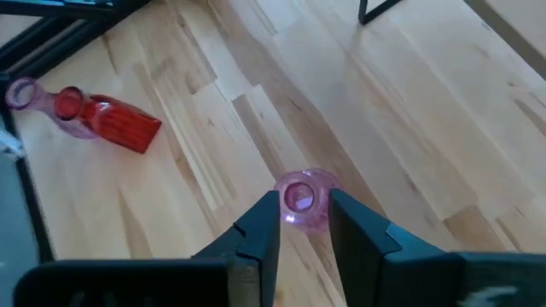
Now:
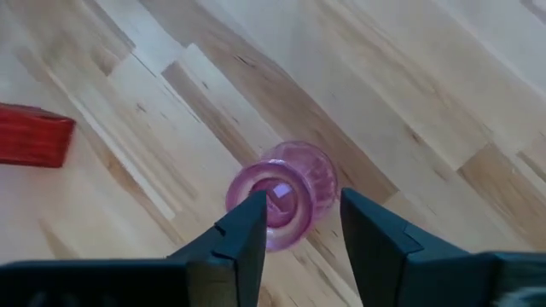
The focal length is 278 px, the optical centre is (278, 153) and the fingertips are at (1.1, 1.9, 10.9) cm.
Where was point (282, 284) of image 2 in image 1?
[287, 281]
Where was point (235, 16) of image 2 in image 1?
[296, 73]
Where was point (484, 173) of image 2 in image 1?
[464, 227]
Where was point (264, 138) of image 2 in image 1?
[297, 164]
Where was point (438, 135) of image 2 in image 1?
[432, 189]
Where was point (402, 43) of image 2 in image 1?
[416, 114]
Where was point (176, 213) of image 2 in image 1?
[218, 206]
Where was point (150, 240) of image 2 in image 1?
[194, 223]
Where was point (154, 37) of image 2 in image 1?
[232, 75]
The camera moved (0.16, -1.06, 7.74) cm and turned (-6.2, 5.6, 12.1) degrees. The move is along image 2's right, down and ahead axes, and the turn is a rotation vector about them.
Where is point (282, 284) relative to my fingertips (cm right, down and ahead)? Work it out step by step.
In image 1: (287, 281)
Lens distortion: small
Corrected for the turn = (287, 281) rotated by (6.2, -5.6, -12.1) degrees = (283, 244)
Shift in y = 244 - 284 = -40 px
Pixels from centre = 244 - 153 = 91 px
Depth = (focal length * move down - pixels from centre * move ahead) / shift = (278 * (-1.06) - 91 * 7.74) / (-40) = (-294.68 - 704.34) / (-40) = -999.02 / (-40) = 25.0 cm
Right of the camera = (x - centre x) * depth / focal length = (282 - 278) * 25.0 / 278 = 0.4 cm
Down from the camera = (y - centre y) * depth / focal length = (284 - 153) * 25.0 / 278 = 11.8 cm
Offset = (right, down, depth) - fingertips = (0.4, 11.8, 25.0) - (1.1, 1.9, 10.9) = (-0.7, 9.9, 14.1) cm
Between the fingers? no
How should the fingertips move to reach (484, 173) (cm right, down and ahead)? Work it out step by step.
In image 1: (464, 227)
Lens distortion: small
Corrected for the turn = (464, 227) rotated by (6.2, -5.6, -12.1) degrees = (432, 158)
Shift in x = 432 - 484 = -52 px
Pixels from centre = 432 - 278 = 154 px
Depth = (focal length * move right - pixels from centre * move ahead) / shift = (278 * 0.16 - 154 * 7.74) / (-52) = (44.48 - 1191.96) / (-52) = -1147.48 / (-52) = 22.1 cm
Right of the camera: about 16.6 cm
Down from the camera: about 1.6 cm
Offset = (right, down, depth) - fingertips = (16.6, 1.6, 22.1) - (1.1, 1.9, 10.9) = (15.5, -0.3, 11.2) cm
Between the fingers? no
